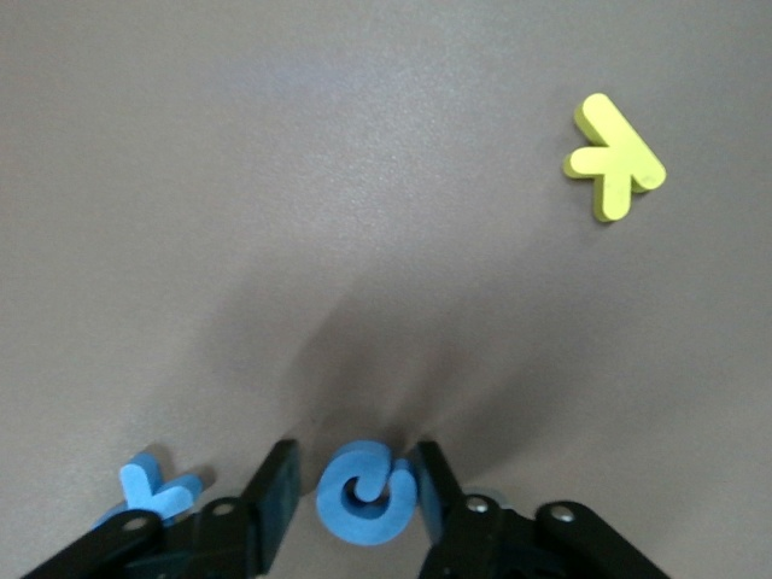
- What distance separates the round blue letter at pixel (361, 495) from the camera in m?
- Roughly 0.14 m.
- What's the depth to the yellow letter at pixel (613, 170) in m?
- Estimated at 0.14 m.
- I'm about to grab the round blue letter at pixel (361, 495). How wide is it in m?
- It measures about 0.03 m.
